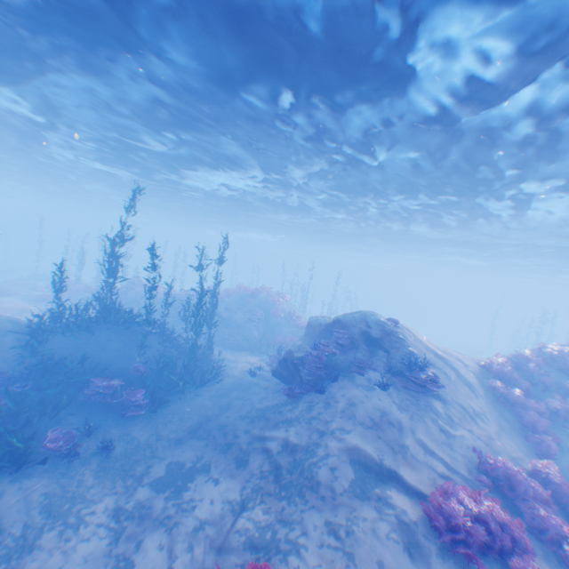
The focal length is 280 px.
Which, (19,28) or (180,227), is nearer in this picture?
(19,28)

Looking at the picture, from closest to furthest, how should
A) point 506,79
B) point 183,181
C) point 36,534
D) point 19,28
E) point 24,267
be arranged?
point 36,534 → point 506,79 → point 19,28 → point 183,181 → point 24,267

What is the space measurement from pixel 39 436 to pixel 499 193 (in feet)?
79.6

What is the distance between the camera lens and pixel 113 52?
406 inches

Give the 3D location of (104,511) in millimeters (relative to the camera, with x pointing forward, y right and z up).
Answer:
(7348, -4650, -5867)

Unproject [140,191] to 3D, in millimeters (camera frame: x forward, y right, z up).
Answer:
(14102, -7161, 4605)

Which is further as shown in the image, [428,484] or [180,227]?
[180,227]

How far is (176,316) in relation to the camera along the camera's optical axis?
76.7 ft

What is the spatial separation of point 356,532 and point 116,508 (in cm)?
609

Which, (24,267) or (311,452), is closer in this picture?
(311,452)

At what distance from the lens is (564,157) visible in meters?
12.2

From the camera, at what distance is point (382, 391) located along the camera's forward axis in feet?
33.7

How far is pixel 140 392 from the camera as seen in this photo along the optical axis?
35.8 ft

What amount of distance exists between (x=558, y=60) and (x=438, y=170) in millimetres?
7497

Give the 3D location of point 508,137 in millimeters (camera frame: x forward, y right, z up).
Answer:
(11422, 9013, 5907)

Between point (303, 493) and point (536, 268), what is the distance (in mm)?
46470

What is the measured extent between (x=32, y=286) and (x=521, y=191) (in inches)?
1791

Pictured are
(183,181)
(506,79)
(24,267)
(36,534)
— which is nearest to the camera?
(36,534)

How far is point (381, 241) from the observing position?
3797cm

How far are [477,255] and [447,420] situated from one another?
34142mm

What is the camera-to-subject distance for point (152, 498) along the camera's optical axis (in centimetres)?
771

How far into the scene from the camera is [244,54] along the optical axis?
30.9 feet

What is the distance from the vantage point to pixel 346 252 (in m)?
56.2
